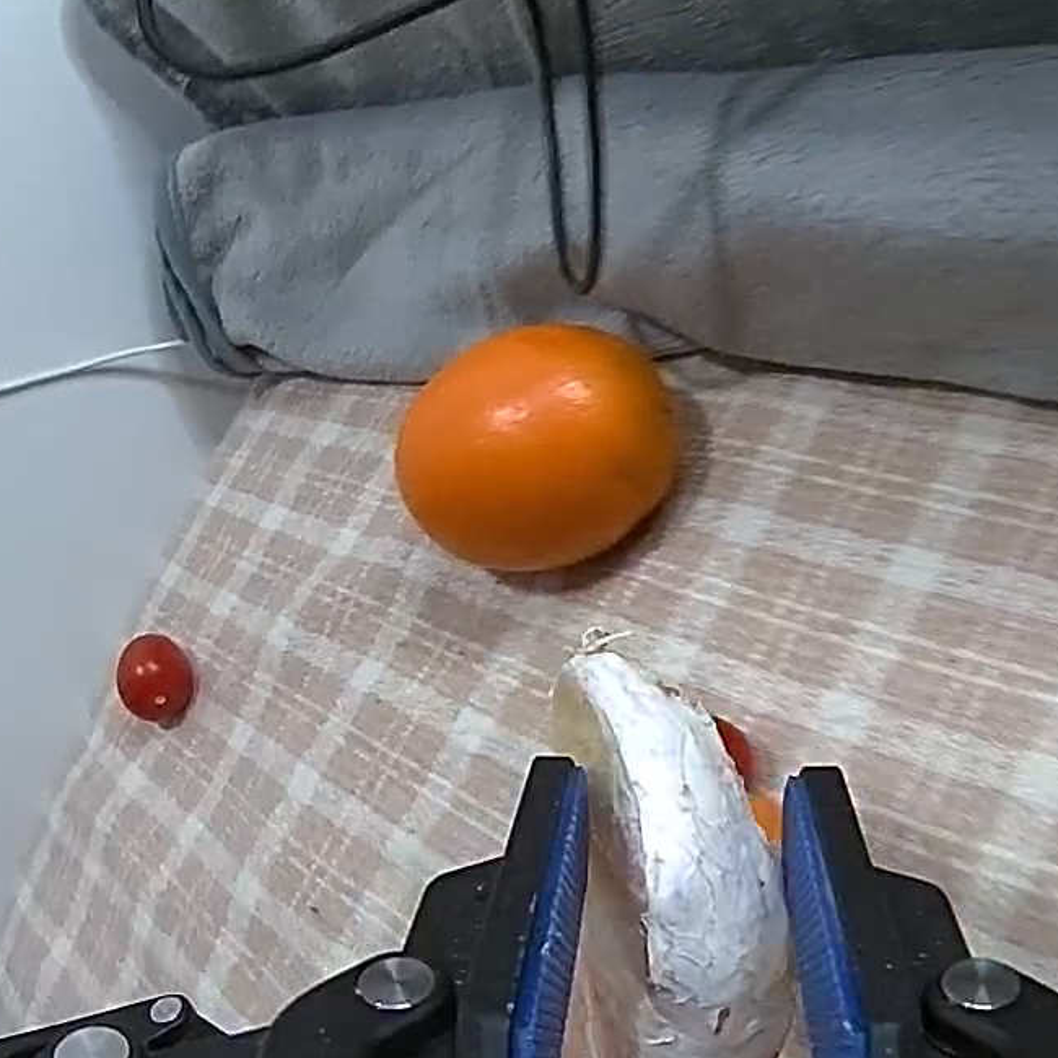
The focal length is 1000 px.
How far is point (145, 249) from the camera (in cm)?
39.3
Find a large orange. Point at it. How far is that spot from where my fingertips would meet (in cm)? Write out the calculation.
Where the fingertips would meet: pixel (682, 814), depth: about 12.9 cm
Large orange: pixel (534, 448), depth: about 24.2 cm
Forward = object depth - fingertip depth = 24.2 - 12.9 = 11.3 cm
Right of the fingertips: about -3.5 cm
Down from the fingertips: about -5.8 cm
Distance = sqrt(forward^2 + right^2 + down^2) = sqrt(11.3^2 + (-3.5)^2 + (-5.8)^2) = 13.2 cm
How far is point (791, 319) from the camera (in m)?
0.250
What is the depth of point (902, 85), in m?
0.205
